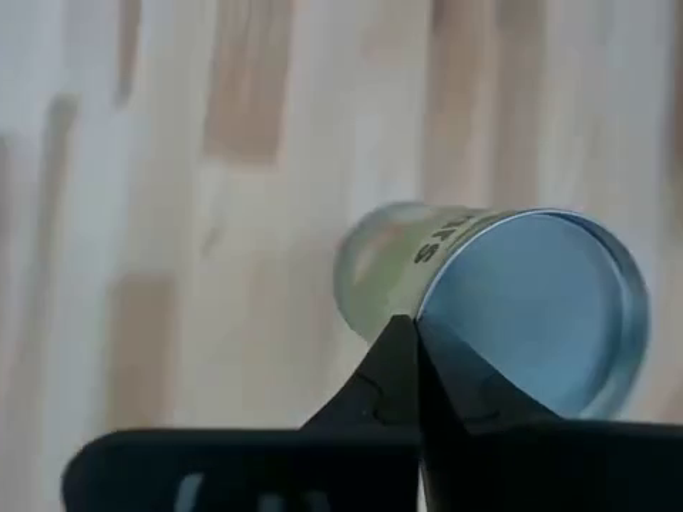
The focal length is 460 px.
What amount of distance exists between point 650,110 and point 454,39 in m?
0.149

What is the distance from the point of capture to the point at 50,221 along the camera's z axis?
274mm

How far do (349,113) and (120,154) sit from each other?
0.461 feet

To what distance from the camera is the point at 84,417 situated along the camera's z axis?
27.2 cm

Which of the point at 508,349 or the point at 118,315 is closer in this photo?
the point at 508,349

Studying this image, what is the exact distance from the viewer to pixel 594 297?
0.137 meters

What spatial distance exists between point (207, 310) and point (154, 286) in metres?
0.034

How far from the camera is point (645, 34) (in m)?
0.317

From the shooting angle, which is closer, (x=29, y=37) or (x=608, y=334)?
(x=608, y=334)

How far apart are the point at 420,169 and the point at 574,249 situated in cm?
17.2

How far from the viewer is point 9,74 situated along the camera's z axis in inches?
10.86

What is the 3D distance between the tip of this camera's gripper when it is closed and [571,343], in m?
0.062

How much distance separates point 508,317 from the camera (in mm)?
134

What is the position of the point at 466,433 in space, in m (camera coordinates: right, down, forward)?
(0.016, 0.023, 0.060)

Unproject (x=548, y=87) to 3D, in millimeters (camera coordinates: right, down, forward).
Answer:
(141, -114, 308)

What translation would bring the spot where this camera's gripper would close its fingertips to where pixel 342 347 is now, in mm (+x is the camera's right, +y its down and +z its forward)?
(-14, 38, 179)

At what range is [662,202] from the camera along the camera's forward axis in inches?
12.28

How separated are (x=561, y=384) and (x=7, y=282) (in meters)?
0.291

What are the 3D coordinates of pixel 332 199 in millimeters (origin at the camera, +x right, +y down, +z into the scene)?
(-5, -35, 290)

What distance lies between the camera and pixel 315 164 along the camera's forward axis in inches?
11.43

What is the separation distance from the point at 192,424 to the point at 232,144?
0.170 m

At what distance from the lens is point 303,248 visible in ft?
0.943

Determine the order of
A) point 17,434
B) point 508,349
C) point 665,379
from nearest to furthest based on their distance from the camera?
point 508,349 < point 17,434 < point 665,379

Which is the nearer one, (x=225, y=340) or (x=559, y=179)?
(x=225, y=340)

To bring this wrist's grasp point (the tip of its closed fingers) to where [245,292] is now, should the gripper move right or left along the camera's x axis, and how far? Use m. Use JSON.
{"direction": "left", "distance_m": 0.073}

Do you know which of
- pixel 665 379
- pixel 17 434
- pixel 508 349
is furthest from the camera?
pixel 665 379

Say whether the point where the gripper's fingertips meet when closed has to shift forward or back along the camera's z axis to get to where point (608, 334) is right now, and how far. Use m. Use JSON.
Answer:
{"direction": "forward", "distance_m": 0.030}
